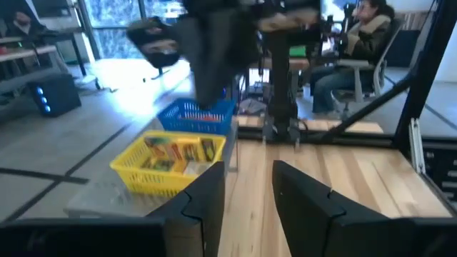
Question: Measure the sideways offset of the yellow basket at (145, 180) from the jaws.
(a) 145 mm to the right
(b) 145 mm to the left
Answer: (b)

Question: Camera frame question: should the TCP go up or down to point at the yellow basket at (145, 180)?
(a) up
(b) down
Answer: (b)

